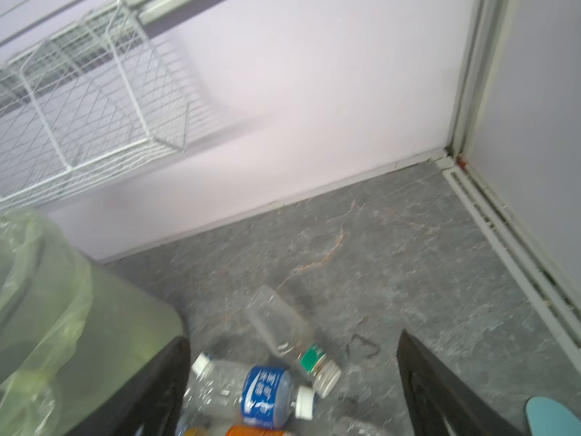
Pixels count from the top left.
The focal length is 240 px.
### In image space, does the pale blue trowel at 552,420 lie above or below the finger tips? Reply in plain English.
In the 2D image, the pale blue trowel at 552,420 is below the finger tips.

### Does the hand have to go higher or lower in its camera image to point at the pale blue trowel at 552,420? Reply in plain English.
The answer is down.

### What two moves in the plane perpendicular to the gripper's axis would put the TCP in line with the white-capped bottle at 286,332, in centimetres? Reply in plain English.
Shift 0.7cm left and 21.9cm down.

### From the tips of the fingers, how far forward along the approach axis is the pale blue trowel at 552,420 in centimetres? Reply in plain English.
Roughly 7.4cm ahead of the tips.

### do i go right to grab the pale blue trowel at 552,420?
yes

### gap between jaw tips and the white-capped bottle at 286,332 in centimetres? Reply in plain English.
That's about 28.2cm.

